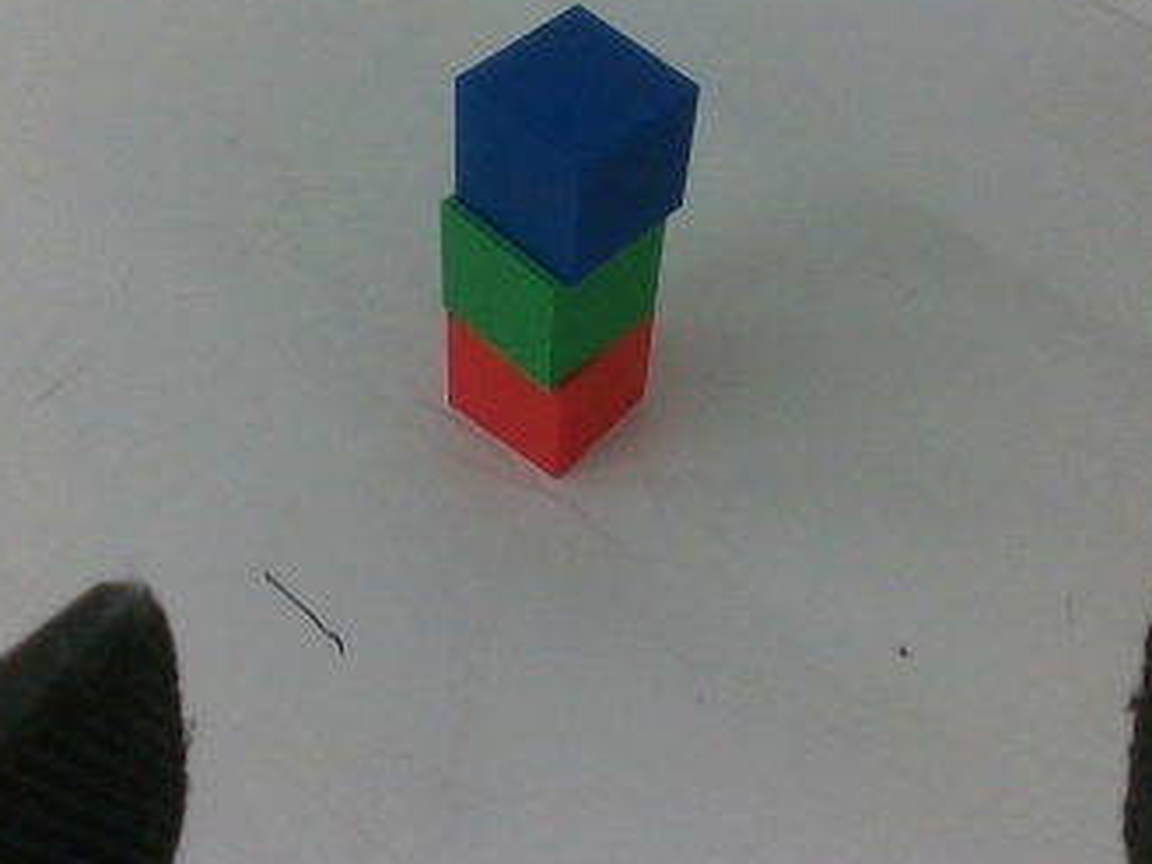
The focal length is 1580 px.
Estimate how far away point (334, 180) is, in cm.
62.3
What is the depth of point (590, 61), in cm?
44.8
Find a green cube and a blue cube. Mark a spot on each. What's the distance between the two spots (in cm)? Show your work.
Green cube: at (554, 323), depth ≈ 47.9 cm
Blue cube: at (576, 110), depth ≈ 43.6 cm
Offset across the image ≈ 6.1 cm
Depth offset = 47.9 - 43.6 = 4.3 cm
Straight-line distance = sqrt(offset across the image^2 + depth offset^2) = sqrt(6.1^2 + 4.3^2) = 7.5 cm
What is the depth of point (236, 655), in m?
0.495
